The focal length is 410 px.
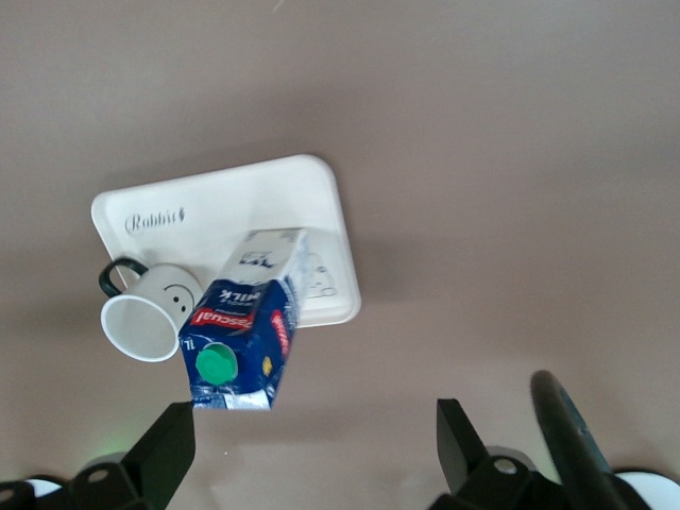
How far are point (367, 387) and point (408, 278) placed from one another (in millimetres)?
190

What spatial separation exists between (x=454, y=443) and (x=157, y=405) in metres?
0.666

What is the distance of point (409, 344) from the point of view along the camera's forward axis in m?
0.553

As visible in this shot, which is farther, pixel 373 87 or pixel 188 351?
pixel 373 87

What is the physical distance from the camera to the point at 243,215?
490 millimetres

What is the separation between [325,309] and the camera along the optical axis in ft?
1.761

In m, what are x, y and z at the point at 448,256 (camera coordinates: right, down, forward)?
(0.126, 0.000, 0.488)

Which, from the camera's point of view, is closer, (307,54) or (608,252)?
(307,54)

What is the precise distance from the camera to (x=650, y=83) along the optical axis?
384 mm

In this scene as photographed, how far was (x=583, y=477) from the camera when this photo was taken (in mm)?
96

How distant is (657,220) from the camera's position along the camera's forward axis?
44.0 centimetres

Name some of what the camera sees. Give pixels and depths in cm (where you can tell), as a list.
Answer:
- milk [250, 328]: 32.2 cm
- tray [266, 197]: 47.6 cm
- cup [149, 312]
- black cable [573, 437]

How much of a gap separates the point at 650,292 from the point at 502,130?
0.886 ft

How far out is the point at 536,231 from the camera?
46.2 cm

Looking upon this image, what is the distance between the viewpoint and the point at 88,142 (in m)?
0.475

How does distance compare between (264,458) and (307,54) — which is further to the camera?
(264,458)

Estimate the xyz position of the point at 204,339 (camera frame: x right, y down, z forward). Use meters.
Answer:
(-0.106, 0.064, 0.316)

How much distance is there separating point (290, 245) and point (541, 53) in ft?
1.019
